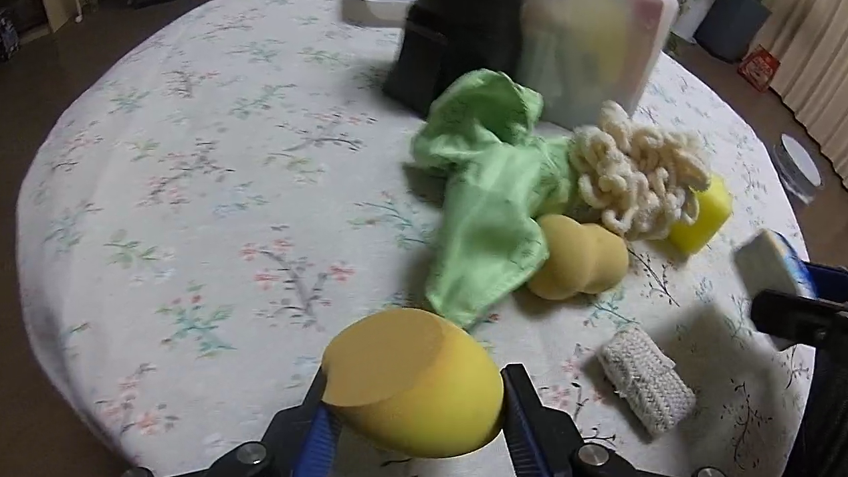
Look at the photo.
1. the floral round table @ (190, 164) or the tan peanut-shaped sponge @ (581, 256) nearer to camera
Reply in plain English.
The tan peanut-shaped sponge is nearer.
2. Distance from the green cloth @ (491, 191) to the black container @ (463, 17)? Reply in plain English.
They're about 13.4 centimetres apart.
3. Does the yellow egg-shaped sponge @ (409, 413) measure wider than 8 centimetres across? Reply YES or NO.
NO
4. Would you say the woven white scrubber @ (647, 387) or the white tray @ (379, 9) is farther from the camera? Reply in plain English.
It would be the white tray.
